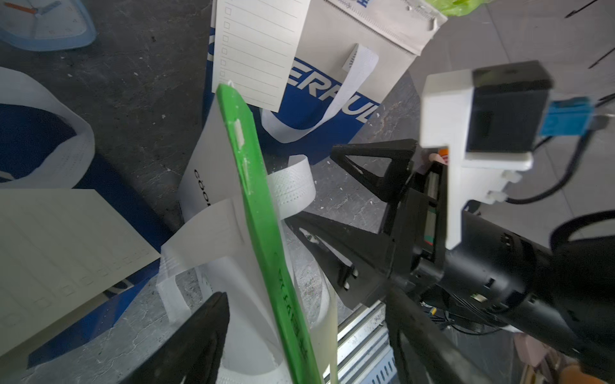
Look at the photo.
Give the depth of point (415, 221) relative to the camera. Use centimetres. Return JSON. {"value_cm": 13.8}
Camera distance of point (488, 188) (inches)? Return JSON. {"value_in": 4.8}
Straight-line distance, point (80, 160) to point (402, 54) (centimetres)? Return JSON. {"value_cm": 30.2}
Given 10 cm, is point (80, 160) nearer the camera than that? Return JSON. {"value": false}
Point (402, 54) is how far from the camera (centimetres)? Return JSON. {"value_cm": 21.6}
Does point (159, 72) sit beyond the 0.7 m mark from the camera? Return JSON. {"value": false}
